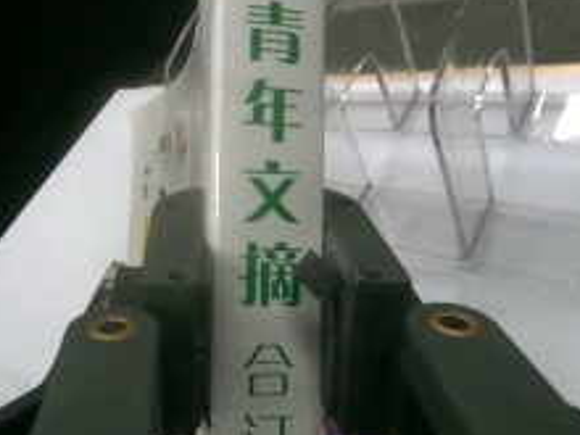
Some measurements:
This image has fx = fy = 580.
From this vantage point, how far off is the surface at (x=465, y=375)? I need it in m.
0.068 m.
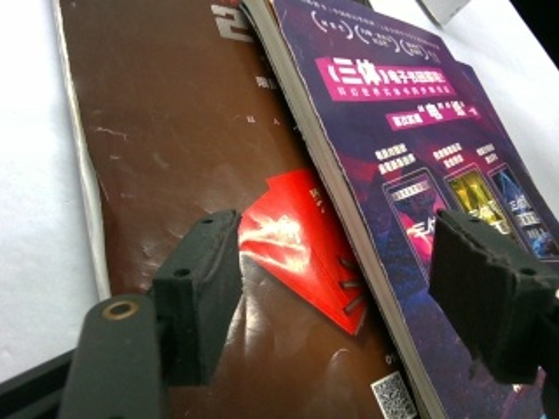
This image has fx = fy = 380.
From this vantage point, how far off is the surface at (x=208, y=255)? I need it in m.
0.077 m.
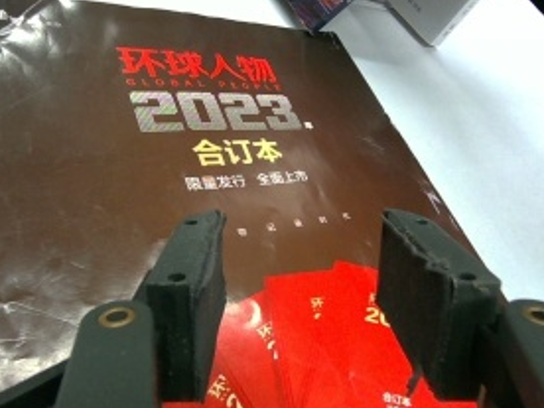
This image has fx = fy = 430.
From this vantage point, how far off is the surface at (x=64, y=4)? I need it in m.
0.191 m.
